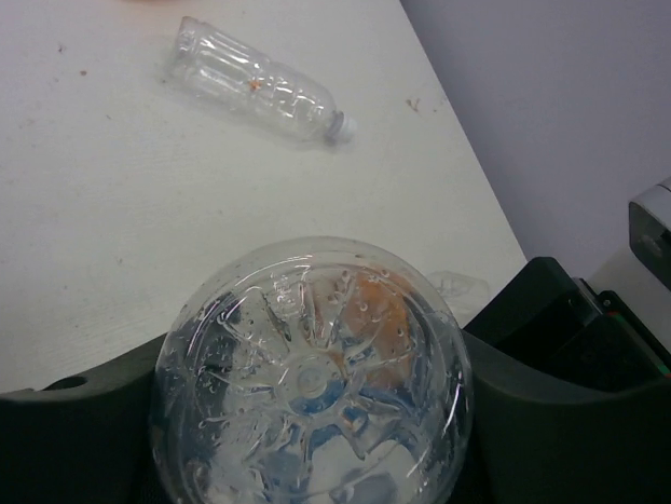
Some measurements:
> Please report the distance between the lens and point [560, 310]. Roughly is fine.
I'd say 7 inches.
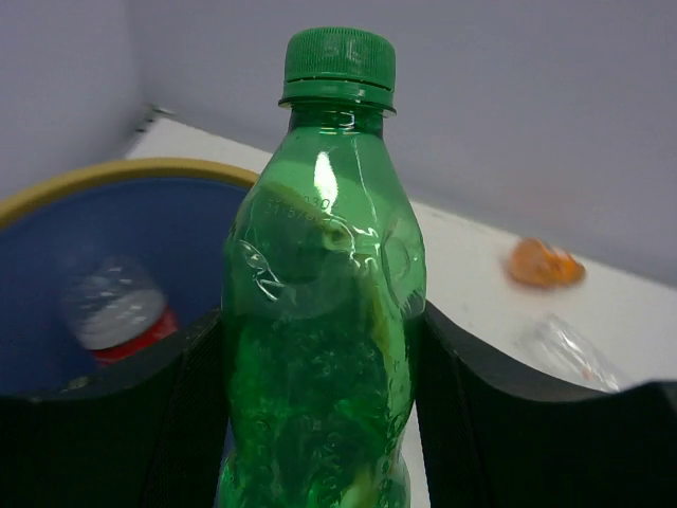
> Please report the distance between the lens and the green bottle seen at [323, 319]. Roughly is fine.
I'd say 4 inches.
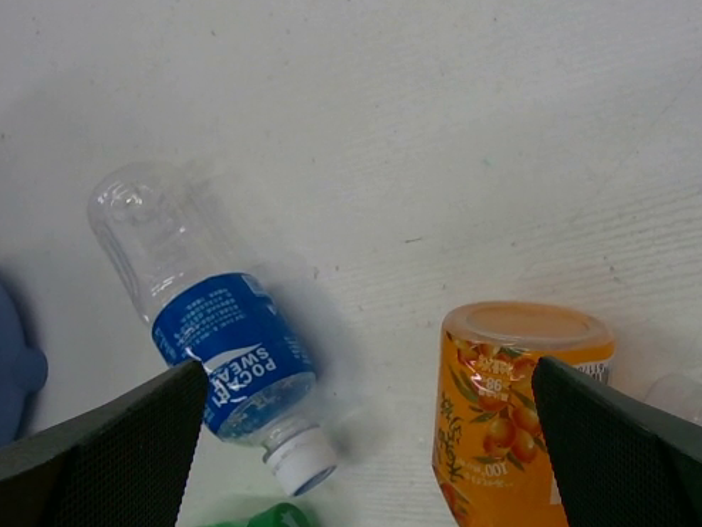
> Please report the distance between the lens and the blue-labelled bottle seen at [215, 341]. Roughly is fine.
I'd say 11 inches.
